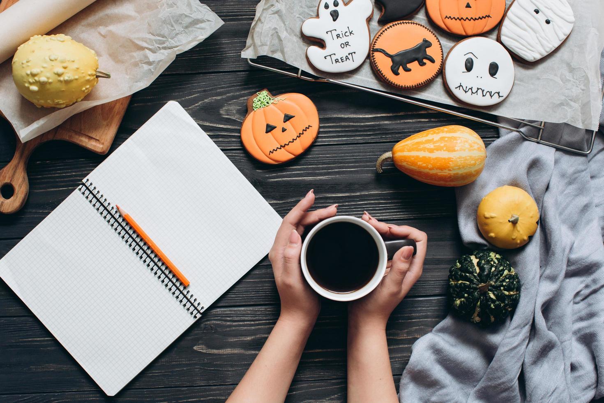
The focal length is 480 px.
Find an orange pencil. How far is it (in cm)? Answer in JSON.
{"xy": [154, 246], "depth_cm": 57.6}
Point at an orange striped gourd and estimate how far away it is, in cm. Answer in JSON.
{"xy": [439, 156], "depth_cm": 53.6}
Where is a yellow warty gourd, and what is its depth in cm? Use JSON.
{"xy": [55, 70], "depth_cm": 51.9}
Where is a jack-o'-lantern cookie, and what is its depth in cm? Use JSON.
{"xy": [279, 126], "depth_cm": 57.9}
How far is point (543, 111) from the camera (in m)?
0.572
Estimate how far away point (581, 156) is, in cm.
58.6
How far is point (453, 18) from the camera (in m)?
0.570
